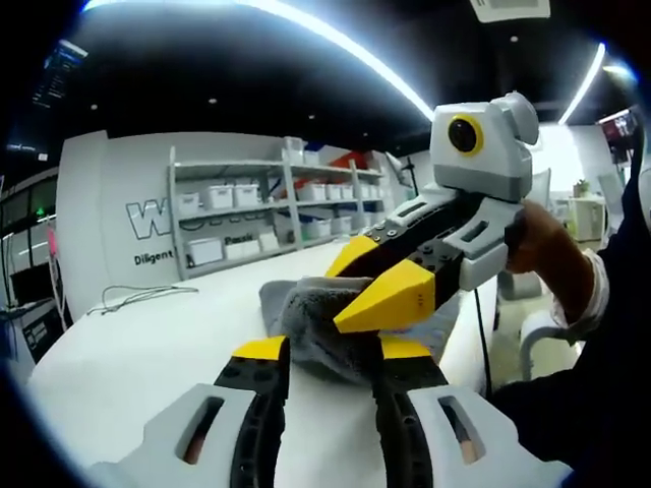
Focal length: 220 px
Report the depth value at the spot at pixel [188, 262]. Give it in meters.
2.240 m
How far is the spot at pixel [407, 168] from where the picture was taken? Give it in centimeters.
221.2 cm
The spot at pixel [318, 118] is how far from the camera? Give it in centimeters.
347.7 cm
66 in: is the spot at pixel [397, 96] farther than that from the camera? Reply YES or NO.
YES
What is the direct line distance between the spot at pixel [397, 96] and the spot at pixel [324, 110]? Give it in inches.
52.8 in
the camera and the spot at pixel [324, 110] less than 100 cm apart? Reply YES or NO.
NO
